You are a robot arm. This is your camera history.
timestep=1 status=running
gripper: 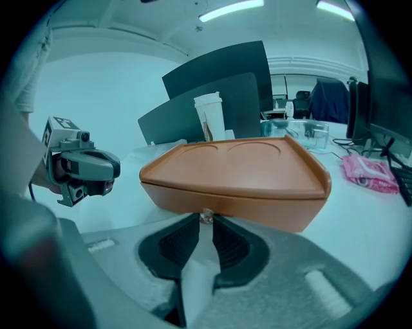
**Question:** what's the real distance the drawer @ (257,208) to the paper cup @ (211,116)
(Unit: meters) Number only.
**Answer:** 0.269

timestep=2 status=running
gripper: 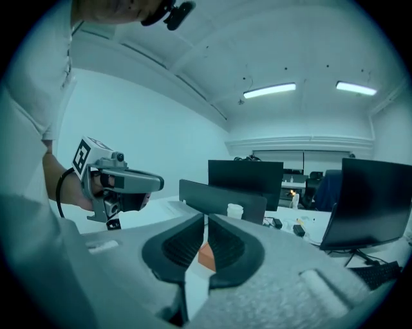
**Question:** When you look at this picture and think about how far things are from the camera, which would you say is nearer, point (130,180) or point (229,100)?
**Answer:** point (130,180)

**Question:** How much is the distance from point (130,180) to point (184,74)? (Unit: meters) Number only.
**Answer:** 3.116

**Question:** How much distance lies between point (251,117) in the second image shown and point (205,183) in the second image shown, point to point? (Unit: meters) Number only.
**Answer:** 2.883

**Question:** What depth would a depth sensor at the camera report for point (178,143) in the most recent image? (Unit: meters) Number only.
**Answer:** 1.973

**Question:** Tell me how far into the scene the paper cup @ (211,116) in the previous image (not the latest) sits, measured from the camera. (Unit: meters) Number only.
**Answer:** 0.272

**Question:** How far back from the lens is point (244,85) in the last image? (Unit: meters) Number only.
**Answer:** 2.195

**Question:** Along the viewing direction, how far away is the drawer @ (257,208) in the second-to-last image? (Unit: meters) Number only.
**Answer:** 0.082

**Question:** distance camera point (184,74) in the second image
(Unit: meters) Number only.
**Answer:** 2.020

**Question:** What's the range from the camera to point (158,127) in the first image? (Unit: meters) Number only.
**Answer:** 0.569

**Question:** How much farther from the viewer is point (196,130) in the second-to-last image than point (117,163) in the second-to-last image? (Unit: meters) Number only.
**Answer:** 0.344

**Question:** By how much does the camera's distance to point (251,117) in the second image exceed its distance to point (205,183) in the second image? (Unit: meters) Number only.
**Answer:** 0.635

